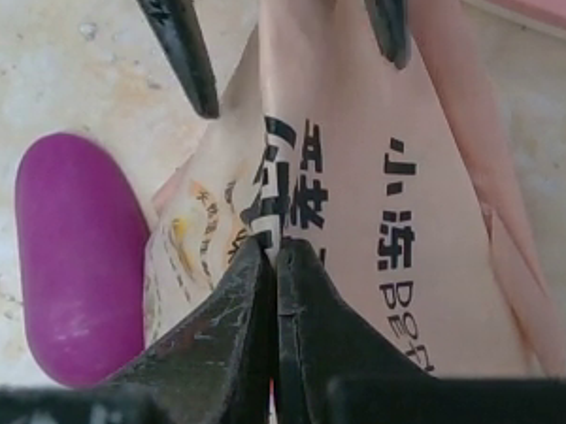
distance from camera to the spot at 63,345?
29.9 cm.
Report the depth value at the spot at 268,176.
13.6 cm.
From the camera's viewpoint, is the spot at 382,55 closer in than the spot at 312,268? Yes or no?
No.
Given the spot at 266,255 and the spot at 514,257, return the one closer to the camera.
The spot at 266,255.
